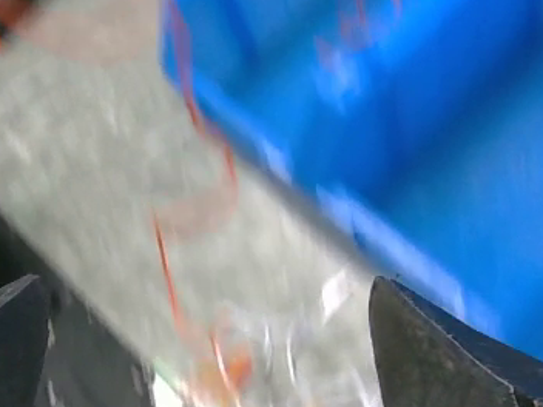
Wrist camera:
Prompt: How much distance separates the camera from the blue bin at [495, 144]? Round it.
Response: 16 inches

